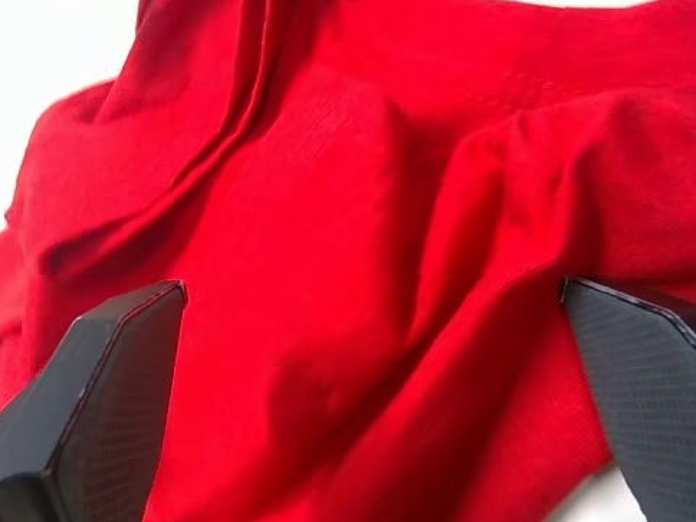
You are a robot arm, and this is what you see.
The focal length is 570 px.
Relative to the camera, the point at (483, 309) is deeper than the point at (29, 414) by three centimetres.
